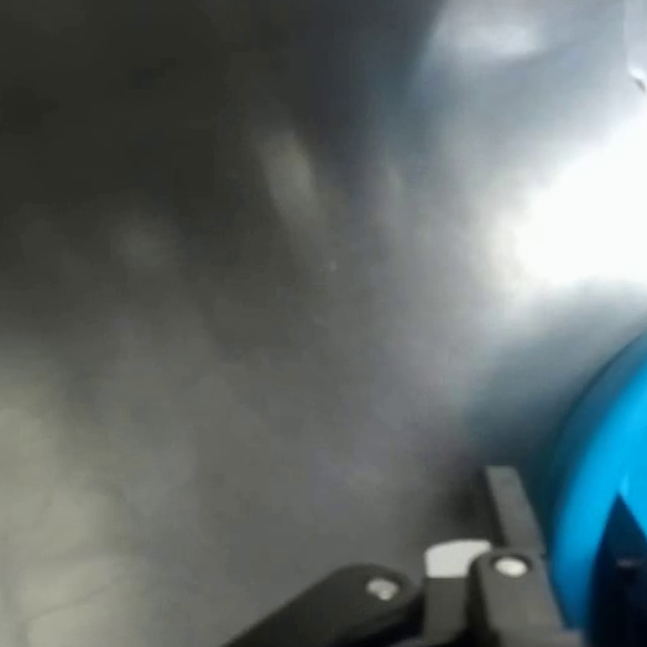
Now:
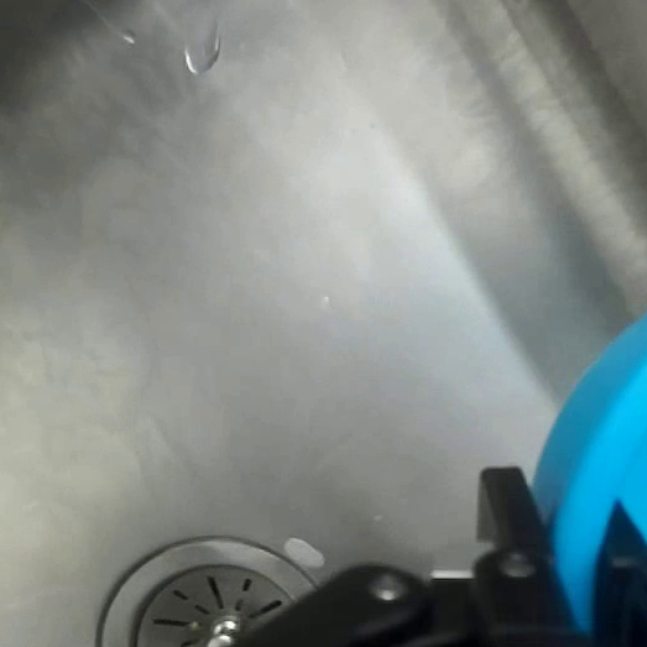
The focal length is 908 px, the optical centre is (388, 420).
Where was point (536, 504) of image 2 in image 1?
on the gripper
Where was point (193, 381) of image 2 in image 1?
out of view
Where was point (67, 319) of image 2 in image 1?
hidden
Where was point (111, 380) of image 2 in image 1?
out of view
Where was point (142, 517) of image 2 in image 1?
out of view
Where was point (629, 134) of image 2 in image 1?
out of view
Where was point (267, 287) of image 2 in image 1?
out of view
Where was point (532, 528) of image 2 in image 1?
on the gripper
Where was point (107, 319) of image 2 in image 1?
out of view
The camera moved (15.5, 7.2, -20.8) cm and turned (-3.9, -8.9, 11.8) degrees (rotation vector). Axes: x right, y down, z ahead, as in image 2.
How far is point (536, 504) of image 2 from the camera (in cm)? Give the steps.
Match in image 1: it moves with the camera, so can't triangulate
Estimated depth ≈ 15.6 cm
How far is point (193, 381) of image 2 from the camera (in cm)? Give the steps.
Match in image 1: out of view, so can't triangulate
Estimated depth ≈ 39.3 cm
